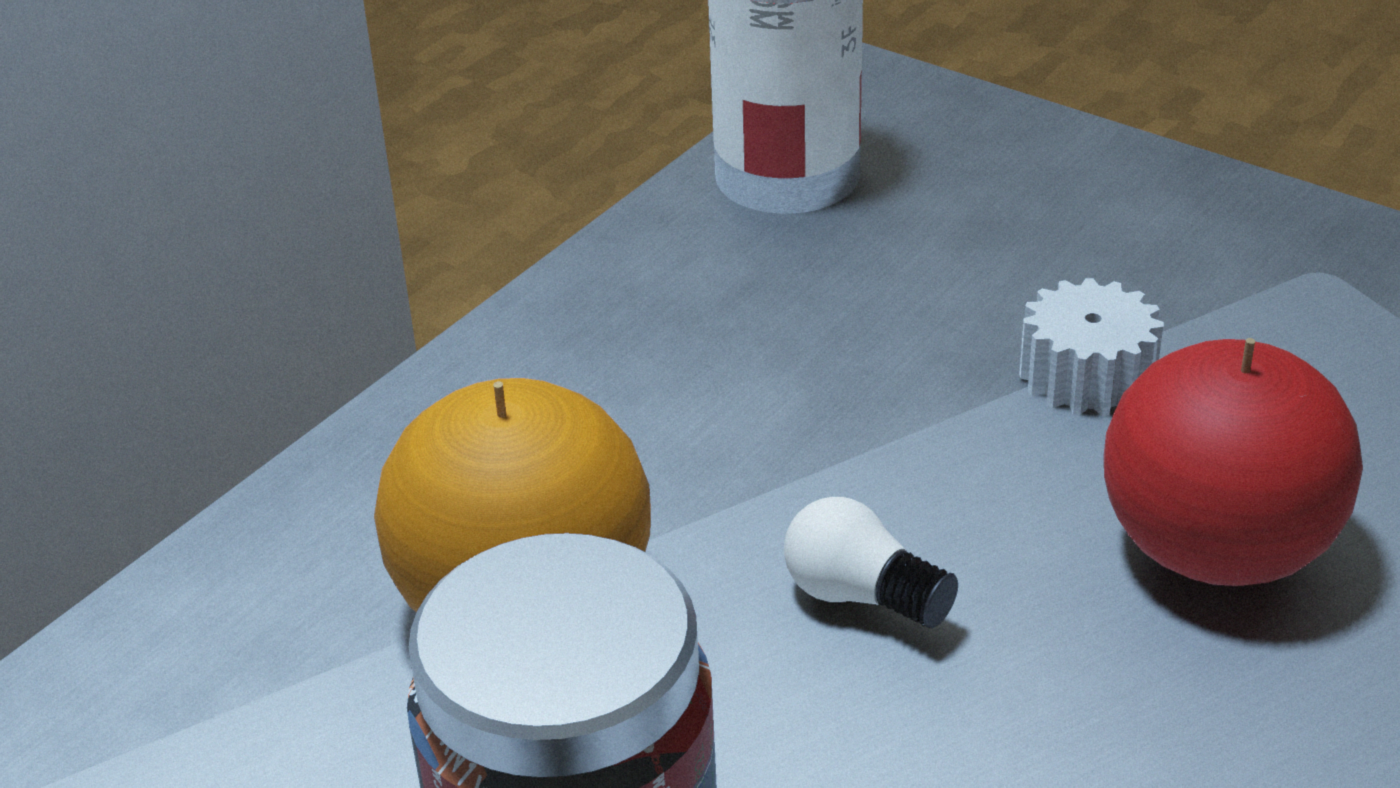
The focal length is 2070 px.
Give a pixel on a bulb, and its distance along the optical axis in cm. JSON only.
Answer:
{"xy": [863, 563], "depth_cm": 56.8}

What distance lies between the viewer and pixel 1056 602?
1.919 ft

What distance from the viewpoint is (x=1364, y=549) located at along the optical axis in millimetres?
597

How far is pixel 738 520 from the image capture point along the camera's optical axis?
61.7cm

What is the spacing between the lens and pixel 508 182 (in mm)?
2146

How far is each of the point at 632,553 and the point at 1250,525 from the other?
0.189 metres

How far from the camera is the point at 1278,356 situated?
567mm

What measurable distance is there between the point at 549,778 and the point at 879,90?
45.1cm

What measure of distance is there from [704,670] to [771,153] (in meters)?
0.321

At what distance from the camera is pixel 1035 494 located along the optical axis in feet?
2.038

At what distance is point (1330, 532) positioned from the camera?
0.560 meters

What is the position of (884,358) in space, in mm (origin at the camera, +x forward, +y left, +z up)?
(678, -60, 12)

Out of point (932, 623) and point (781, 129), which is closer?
point (932, 623)

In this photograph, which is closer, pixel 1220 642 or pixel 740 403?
pixel 1220 642

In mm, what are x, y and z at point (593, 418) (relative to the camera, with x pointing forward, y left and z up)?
(557, 29, -7)

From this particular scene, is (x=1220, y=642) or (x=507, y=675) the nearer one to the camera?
(x=507, y=675)

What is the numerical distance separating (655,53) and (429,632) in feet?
6.445

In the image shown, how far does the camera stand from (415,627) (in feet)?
1.428
